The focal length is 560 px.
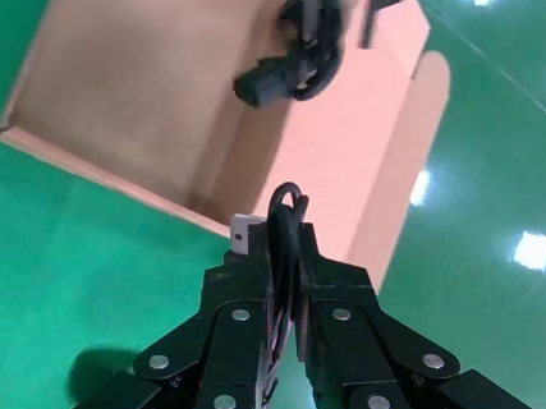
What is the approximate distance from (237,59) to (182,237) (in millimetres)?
142

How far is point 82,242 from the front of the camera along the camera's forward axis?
15.00 inches

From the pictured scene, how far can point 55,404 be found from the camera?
1.225ft

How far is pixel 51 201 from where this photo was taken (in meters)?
0.367

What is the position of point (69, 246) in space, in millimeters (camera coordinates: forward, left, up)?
(376, 140, -29)

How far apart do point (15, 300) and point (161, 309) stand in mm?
104

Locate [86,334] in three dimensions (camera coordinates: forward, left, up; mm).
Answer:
(387, 133, -93)

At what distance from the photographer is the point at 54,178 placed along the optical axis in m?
0.366

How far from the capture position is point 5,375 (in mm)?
354

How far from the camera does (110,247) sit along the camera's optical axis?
391 mm

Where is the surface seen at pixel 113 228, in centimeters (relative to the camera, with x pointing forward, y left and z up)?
(39.0, 11.3, -1.7)

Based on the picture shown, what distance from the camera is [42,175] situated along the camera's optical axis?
1.188ft

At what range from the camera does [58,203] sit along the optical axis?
36.9cm

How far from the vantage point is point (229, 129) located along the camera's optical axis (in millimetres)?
432

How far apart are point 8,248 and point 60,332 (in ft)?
0.227
